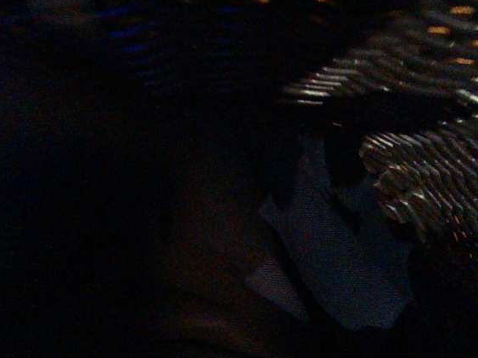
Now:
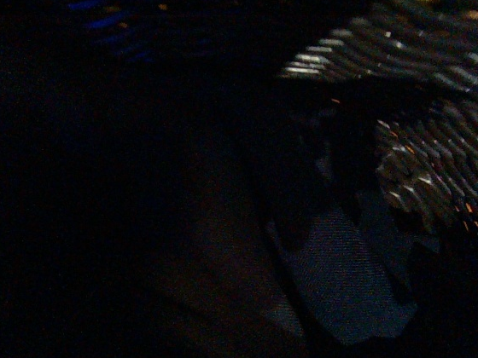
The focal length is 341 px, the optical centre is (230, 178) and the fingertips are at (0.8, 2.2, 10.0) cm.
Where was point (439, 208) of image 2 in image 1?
[431, 220]
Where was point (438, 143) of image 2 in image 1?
[427, 164]
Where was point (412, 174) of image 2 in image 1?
[406, 189]
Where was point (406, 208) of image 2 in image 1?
[401, 219]
